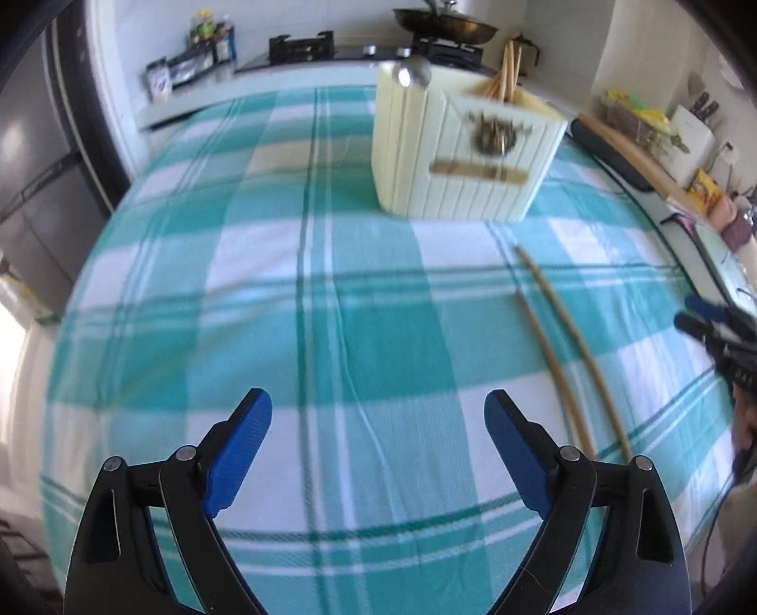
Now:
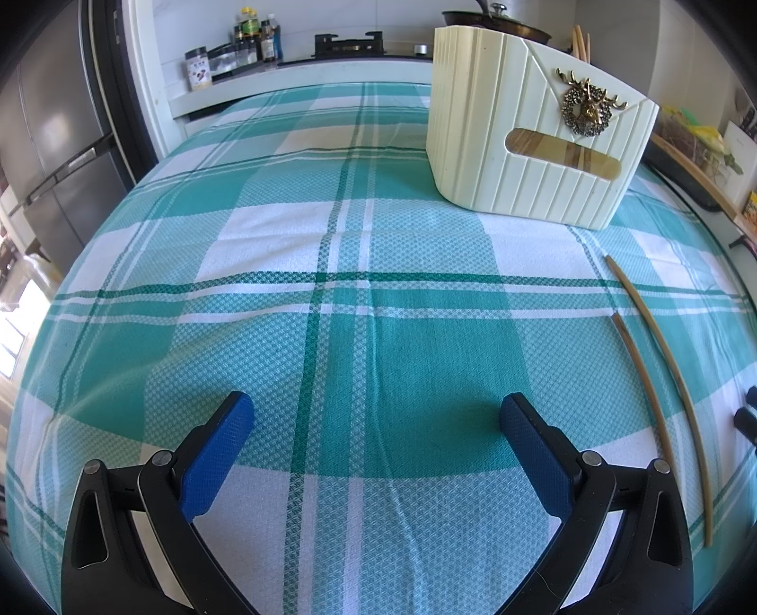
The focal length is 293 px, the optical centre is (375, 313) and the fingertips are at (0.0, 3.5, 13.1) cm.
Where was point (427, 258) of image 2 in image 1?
[372, 260]
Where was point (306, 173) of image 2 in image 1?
[276, 194]
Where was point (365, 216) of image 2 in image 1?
[326, 230]
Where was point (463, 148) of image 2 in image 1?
[396, 175]
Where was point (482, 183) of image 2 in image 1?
[412, 200]
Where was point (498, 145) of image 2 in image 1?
[422, 173]
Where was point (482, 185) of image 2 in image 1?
[412, 201]
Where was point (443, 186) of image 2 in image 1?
[383, 201]
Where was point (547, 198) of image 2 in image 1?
[464, 205]
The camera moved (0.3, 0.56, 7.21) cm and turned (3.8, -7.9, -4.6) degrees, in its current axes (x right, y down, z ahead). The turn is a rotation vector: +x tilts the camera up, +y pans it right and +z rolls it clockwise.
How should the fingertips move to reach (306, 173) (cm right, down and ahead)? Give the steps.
Match in image 1: (276, 194)
Lens distortion: large, but it has little effect on this depth
Without the rotation = (276, 194) rotated by (-3.8, 7.9, 4.6) degrees = (329, 214)
Disparity in y = 214 - 173 = 41 px
Pixels from centre = 214 - 313 = -99 px
Depth = (focal length · move down - pixels from centre · move ahead) / disparity = (293 · 0.56 - (-99) · 7.21) / 41 = (164.08 - (-713.79)) / 41 = 877.87 / 41 = 21.4 cm
Right of the camera ≈ -5.6 cm
Down from the camera ≈ -11.4 cm
Offset = (right, down, depth) - fingertips = (-5.6, -11.4, 21.4) - (0.0, 3.5, 13.1) = (-5.6, -14.9, 8.3) cm
Between the fingers? no
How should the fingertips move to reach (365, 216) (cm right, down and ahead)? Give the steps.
Match in image 1: (326, 230)
Lens distortion: small
Without the rotation = (326, 230) rotated by (-3.8, 7.9, 4.6) degrees = (373, 250)
Disparity in y = 250 - 216 = 34 px
Pixels from centre = 250 - 313 = -63 px
Depth = (focal length · move down - pixels from centre · move ahead) / disparity = (293 · 0.56 - (-63) · 7.21) / 34 = (164.08 - (-454.23)) / 34 = 618.31 / 34 = 18.2 cm
Right of the camera ≈ -0.6 cm
Down from the camera ≈ -6.3 cm
Offset = (right, down, depth) - fingertips = (-0.6, -6.3, 18.2) - (0.0, 3.5, 13.1) = (-0.6, -9.8, 5.1) cm
Between the fingers? no
